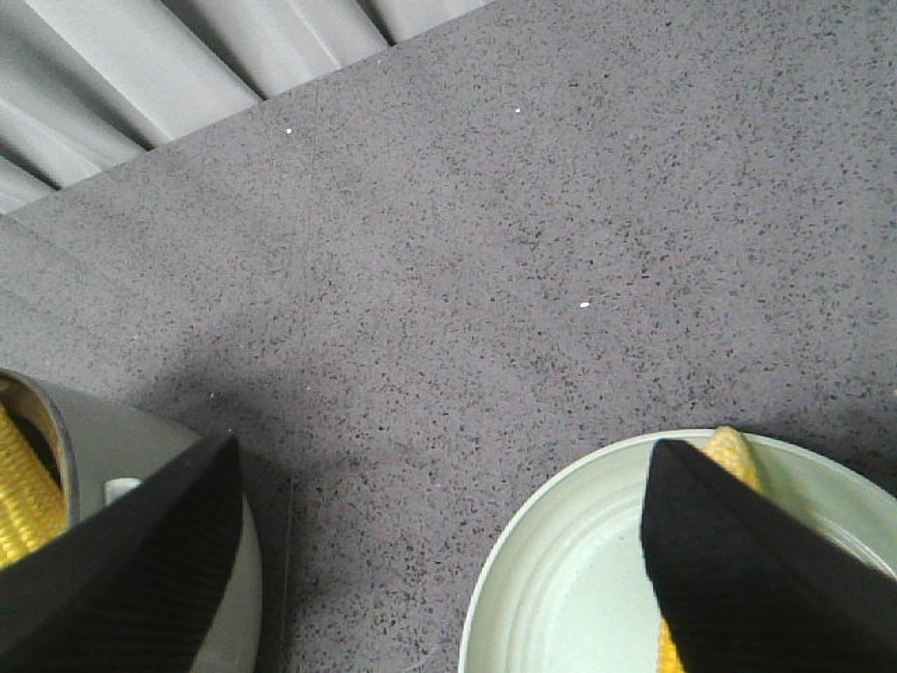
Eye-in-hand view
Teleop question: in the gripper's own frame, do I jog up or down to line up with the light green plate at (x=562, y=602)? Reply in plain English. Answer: In gripper coordinates, the vertical direction toward the light green plate at (x=562, y=602) is down.
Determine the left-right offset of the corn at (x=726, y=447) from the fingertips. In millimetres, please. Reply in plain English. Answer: To line the gripper up with the corn at (x=726, y=447), it needs to move 107 millimetres right.
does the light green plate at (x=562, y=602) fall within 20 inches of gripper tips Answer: yes
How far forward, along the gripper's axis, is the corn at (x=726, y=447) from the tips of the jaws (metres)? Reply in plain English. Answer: In the gripper's forward direction, the gap from the tips to the corn at (x=726, y=447) measures 0.129 metres.
